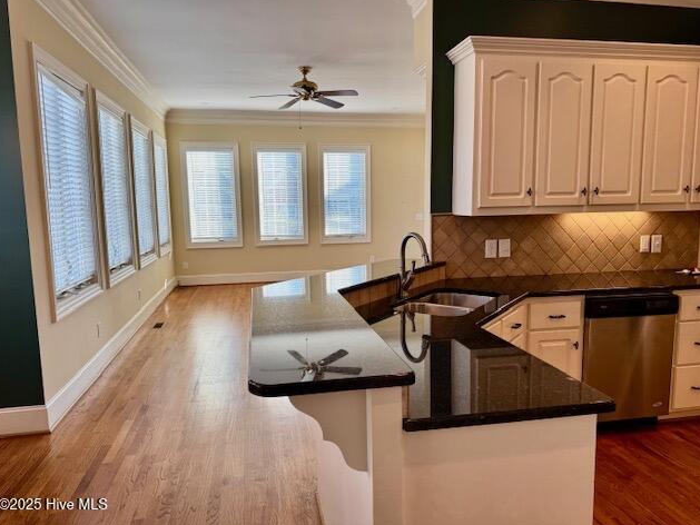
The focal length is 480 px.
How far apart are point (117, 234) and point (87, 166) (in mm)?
956

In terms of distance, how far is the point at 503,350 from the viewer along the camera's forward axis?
165 cm

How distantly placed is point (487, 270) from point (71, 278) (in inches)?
120

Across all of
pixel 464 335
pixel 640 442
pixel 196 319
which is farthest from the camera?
pixel 196 319

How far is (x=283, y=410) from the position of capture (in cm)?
327

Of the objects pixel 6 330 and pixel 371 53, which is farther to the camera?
pixel 371 53

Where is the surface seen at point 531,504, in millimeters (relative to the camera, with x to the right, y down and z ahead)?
(462, 617, 1216)

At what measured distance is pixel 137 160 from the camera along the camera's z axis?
18.7 feet

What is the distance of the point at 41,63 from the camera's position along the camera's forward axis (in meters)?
3.08

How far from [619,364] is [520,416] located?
2104 millimetres

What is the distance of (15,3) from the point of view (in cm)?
275

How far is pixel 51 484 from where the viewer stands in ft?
8.00

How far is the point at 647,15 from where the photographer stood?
3277mm

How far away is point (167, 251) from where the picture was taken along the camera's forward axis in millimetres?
7352

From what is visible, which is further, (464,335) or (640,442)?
(640,442)

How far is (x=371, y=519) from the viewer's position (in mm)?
1138

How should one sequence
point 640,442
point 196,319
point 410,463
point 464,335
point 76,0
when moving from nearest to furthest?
point 410,463
point 464,335
point 640,442
point 76,0
point 196,319

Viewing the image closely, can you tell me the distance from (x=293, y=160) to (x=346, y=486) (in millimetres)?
7172

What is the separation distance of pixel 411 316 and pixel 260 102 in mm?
5774

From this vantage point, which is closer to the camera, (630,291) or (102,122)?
(630,291)

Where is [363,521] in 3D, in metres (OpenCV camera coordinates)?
(0.03, 0.67, 1.24)

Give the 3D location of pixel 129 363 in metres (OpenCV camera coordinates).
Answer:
(-1.99, 0.91, 4.28)

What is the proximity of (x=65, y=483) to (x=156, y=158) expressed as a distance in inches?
210
